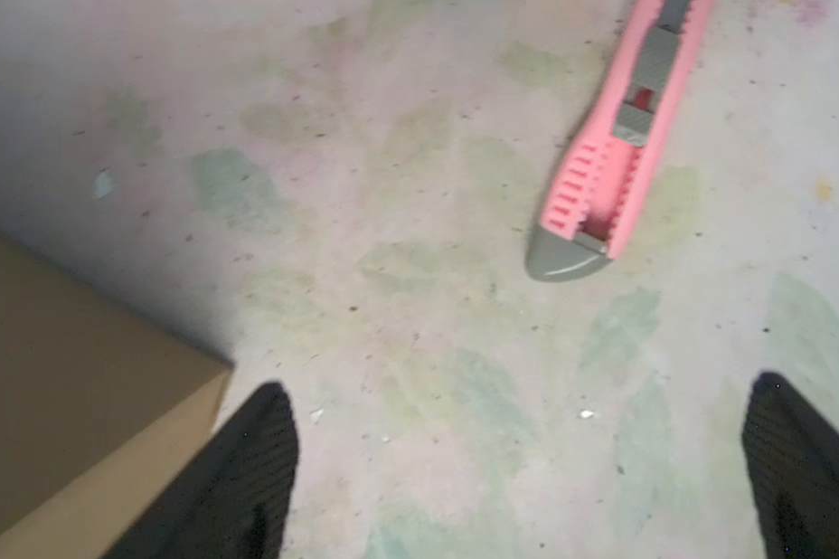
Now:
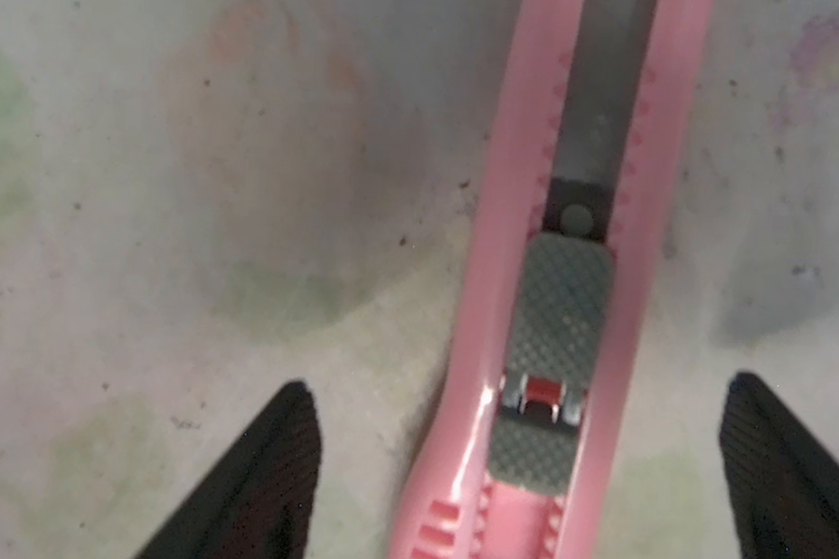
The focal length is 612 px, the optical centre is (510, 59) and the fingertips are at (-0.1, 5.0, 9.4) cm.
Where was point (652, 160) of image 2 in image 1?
[701, 7]
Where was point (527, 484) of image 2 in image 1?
[628, 137]
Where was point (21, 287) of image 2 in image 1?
[413, 36]
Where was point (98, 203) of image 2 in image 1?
[462, 4]
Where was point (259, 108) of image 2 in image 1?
out of view
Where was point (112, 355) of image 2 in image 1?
[443, 75]
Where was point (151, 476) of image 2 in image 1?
[439, 142]
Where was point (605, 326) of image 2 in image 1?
[673, 71]
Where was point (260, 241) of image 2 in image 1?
[526, 32]
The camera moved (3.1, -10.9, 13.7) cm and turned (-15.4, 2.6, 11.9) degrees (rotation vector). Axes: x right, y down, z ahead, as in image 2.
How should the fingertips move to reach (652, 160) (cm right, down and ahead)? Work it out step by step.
Match in image 1: (701, 7)
Lens distortion: small
Without the rotation = (701, 7) rotated by (15.4, -2.6, -11.9) degrees = (650, -203)
Shift in y = -203 − 160 = -363 px
Pixels from centre = -203 − 59 = -262 px
Depth = (focal length × move down − pixels from centre × move ahead) ÷ shift = (612 × (-10.9) − (-262) × 13.7) ÷ (-363) = (-6670.8 − (-3589.4)) ÷ (-363) = -3081.4 ÷ (-363) = 8.5 cm
Right of the camera = (x − centre x) × depth ÷ focal length = (652 − 510) × 8.5 ÷ 612 = 2.0 cm
Down from the camera = (y − centre y) × depth ÷ focal length = (160 − 59) × 8.5 ÷ 612 = 1.4 cm
From the fingertips = (right, down, depth) − fingertips = (2.0, 1.4, 8.5) − (-0.1, 5.0, 9.4) = (2.1, -3.6, -0.9) cm
Between the fingers? no
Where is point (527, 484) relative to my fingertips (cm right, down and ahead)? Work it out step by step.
Match in image 1: (628, 137)
Lens distortion: small
Without the rotation = (628, 137) rotated by (15.4, -2.6, -11.9) degrees = (597, -51)
Shift in y = -51 − 484 = -535 px
Pixels from centre = -51 − 59 = -110 px
Depth = (focal length × move down − pixels from centre × move ahead) ÷ shift = (612 × (-10.9) − (-110) × 13.7) ÷ (-535) = (-6670.8 − (-1507)) ÷ (-535) = -5163.8 ÷ (-535) = 9.7 cm
Right of the camera ≈ 0.3 cm
Down from the camera ≈ 6.2 cm
From the fingertips = (right, down, depth) − fingertips = (0.3, 6.2, 9.7) − (-0.1, 5.0, 9.4) = (0.4, 1.2, 0.3) cm
Between the fingers? maybe
